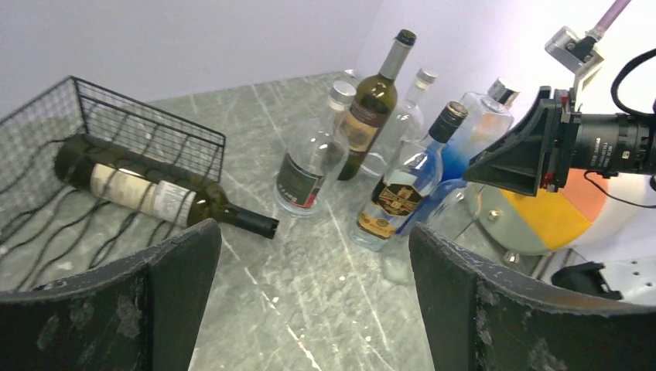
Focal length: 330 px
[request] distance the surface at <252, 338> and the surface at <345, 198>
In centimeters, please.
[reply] 30.7 centimeters
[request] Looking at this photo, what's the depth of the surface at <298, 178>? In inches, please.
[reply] 19.7 inches
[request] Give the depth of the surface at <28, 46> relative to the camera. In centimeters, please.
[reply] 45.5 centimeters
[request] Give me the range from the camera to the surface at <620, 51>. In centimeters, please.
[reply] 60.5 centimeters
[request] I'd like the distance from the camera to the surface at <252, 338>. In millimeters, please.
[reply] 419 millimeters
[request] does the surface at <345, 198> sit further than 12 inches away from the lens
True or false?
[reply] True
